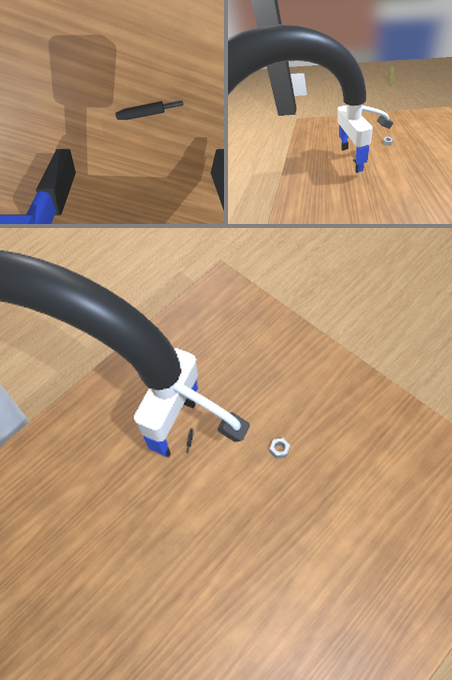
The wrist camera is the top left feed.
The forward offset of the plug from the gripper's fingertips along the approach axis is 0.022 meters.
In its own frame, the gripper should go toward the plug by 0.002 meters to the right and 0.027 meters up.
